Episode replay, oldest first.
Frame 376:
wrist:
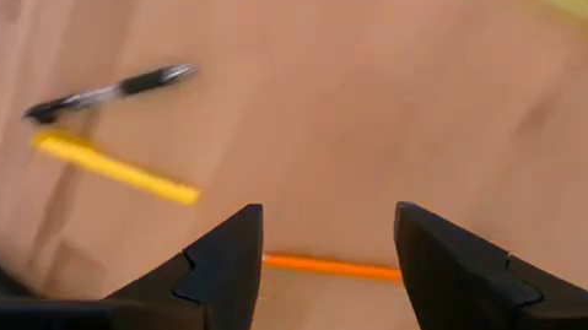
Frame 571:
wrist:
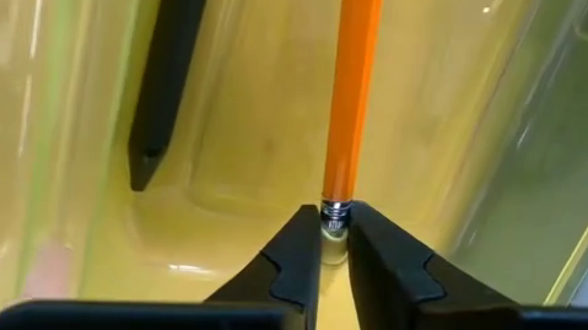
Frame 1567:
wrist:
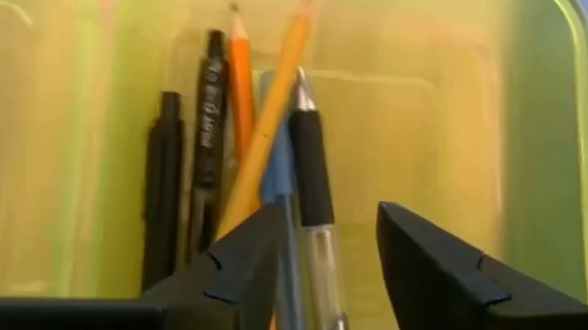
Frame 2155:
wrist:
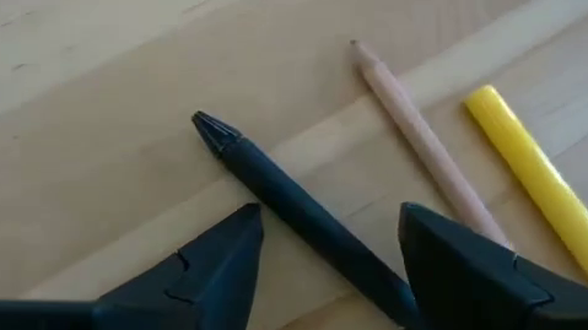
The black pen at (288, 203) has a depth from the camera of 10.6 cm.
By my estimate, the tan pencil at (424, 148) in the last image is 11.6 cm from the camera.
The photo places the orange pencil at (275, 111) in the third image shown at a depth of 11.5 cm.
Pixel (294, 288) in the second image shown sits 6.3 cm from the camera.
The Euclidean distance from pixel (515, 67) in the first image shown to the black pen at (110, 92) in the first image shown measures 24.3 cm.
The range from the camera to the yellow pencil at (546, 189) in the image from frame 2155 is 11.7 cm.
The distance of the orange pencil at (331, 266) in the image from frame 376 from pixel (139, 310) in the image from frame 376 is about 20.8 cm.
